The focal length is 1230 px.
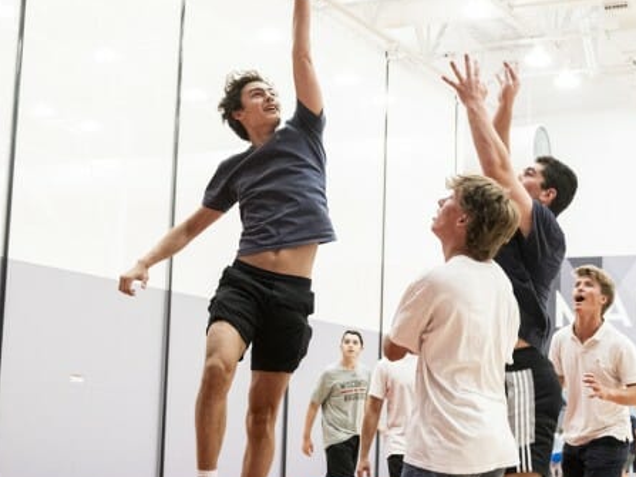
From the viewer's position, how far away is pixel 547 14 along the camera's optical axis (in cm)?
2016

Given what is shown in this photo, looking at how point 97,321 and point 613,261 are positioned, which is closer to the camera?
point 97,321

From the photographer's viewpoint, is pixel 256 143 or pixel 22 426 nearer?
pixel 256 143

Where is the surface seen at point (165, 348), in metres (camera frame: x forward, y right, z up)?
(15.41, -1.91, -1.37)

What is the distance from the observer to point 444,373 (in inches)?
147

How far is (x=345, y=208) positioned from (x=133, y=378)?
5711mm

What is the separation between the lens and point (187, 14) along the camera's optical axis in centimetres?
1596

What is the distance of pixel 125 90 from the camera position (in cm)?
1494

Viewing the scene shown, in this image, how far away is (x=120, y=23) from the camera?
1487 cm

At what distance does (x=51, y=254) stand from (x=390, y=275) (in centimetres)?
826

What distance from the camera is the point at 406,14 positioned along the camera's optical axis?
60.1 ft

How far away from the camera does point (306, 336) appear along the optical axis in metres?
4.64

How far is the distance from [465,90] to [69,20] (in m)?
10.5

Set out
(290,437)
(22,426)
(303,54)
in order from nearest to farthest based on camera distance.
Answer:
(303,54) < (22,426) < (290,437)

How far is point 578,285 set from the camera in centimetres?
591

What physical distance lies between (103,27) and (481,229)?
11.4m

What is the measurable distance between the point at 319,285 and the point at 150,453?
452cm

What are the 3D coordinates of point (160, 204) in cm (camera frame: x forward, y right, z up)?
(1537, -197, 43)

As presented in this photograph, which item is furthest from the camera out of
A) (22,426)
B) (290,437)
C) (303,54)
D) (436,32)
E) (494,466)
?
(436,32)

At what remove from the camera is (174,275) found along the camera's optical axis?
51.6 ft

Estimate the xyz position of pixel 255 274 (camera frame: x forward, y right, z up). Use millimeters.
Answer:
(4592, -234, -133)

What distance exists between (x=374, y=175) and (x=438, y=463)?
16801 mm
